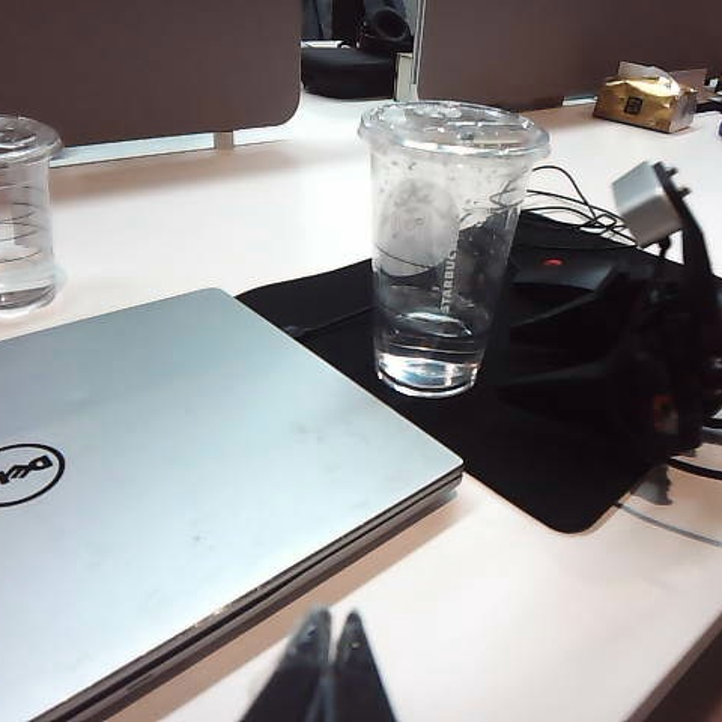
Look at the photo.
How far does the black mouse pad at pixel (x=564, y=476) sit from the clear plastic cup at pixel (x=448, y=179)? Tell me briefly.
Roughly 0.158 m in a straight line.

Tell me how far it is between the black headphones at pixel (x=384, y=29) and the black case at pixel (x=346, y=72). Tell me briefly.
That's roughly 0.184 m.

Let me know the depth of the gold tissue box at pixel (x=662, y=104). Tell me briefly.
Close to 1.106 m.

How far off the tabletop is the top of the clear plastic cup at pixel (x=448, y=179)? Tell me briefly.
Its top is 0.153 m up.

